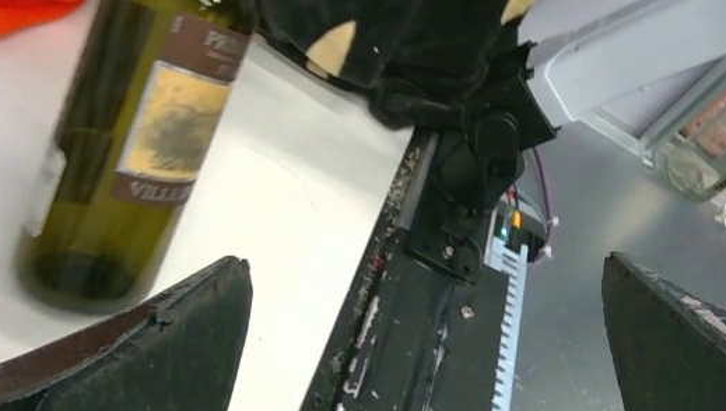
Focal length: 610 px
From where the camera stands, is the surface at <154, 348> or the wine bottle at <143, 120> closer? surface at <154, 348>
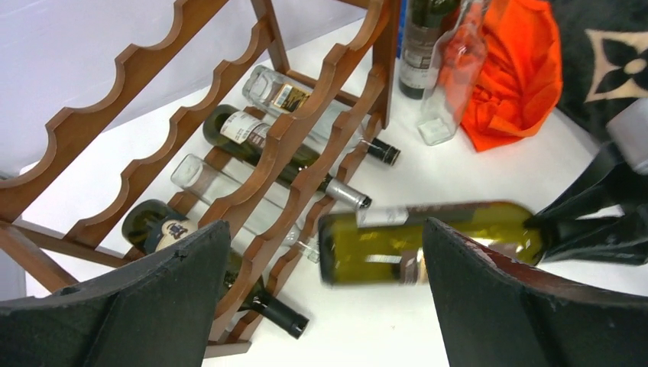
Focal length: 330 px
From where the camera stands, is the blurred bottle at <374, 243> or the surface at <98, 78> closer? blurred bottle at <374, 243>
